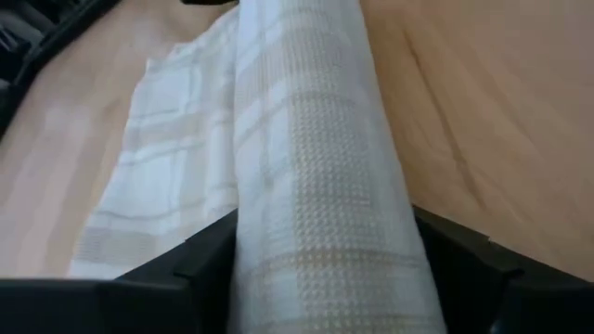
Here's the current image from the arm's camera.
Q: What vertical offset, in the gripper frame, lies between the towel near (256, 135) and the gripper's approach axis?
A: Move 3.2 centimetres up.
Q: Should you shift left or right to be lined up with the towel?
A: Confirmed: left.
